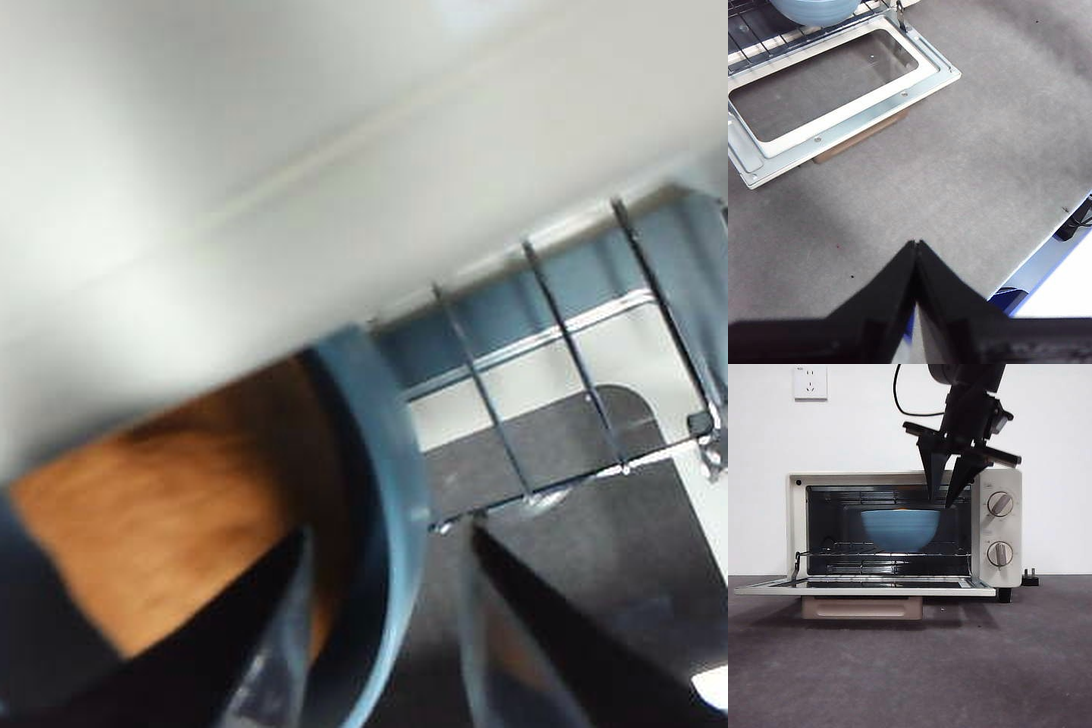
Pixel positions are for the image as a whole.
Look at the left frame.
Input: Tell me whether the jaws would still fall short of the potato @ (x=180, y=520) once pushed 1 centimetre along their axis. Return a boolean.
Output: true
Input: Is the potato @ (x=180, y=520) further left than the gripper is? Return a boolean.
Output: true
